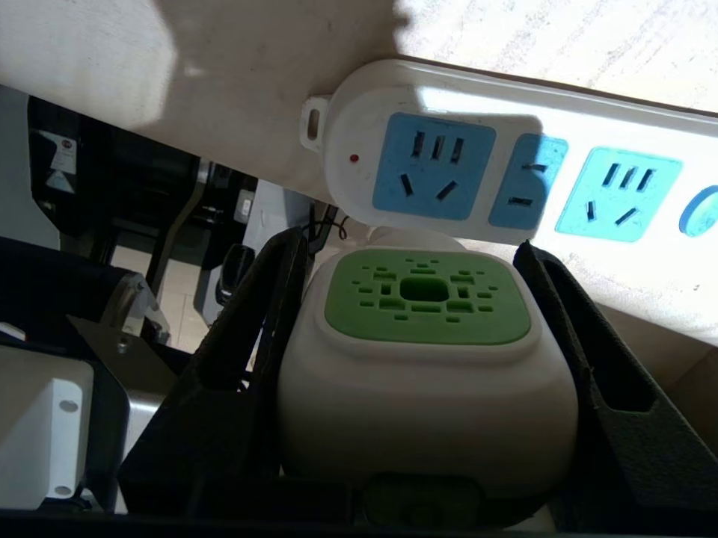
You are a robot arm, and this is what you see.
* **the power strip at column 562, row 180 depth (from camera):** 16.4cm
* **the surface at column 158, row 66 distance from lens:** 17.4cm
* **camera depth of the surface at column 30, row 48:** 17.1cm
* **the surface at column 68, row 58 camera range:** 17.3cm
